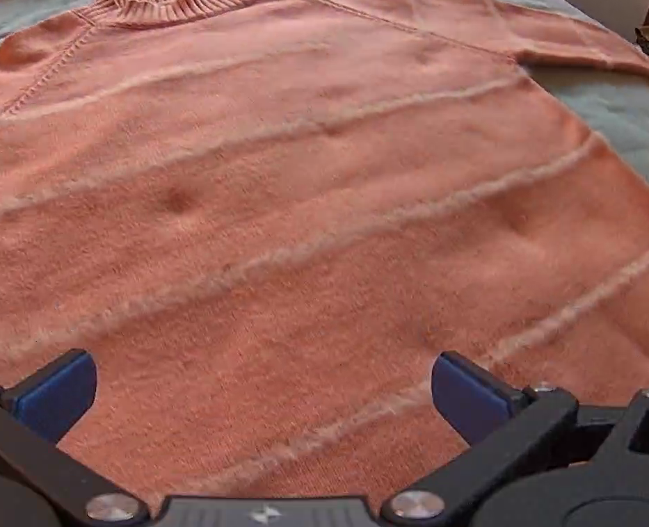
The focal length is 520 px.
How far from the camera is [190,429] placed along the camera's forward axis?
192mm

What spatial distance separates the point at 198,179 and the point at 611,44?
1.688 ft

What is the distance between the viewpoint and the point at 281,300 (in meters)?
0.233

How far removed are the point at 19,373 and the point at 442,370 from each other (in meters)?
0.173

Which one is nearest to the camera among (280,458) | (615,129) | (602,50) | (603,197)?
(280,458)

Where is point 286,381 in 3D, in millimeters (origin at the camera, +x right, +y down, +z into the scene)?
(-15, 49, 210)

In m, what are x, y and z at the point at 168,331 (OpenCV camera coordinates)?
(-0.067, 0.030, 0.217)

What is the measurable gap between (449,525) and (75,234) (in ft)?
0.763

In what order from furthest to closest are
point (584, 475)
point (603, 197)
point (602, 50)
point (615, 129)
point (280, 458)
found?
point (602, 50) > point (615, 129) > point (603, 197) > point (280, 458) > point (584, 475)

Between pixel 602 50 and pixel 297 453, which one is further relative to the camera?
pixel 602 50

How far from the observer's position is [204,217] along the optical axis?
0.840 ft

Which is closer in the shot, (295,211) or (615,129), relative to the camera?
(295,211)

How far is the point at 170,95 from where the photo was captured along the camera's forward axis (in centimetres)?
31.5

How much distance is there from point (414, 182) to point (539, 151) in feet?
0.369

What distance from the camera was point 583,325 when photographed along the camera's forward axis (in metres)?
0.250

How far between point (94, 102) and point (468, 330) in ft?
0.871

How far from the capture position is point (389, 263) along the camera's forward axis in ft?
0.828

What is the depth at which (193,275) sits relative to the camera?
0.769 ft

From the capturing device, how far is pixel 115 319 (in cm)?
21.6

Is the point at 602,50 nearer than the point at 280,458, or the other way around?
the point at 280,458

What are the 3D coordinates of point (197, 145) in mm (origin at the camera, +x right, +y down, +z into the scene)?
(-72, -67, 284)

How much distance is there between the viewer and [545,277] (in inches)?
10.42

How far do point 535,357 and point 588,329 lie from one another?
0.141 ft
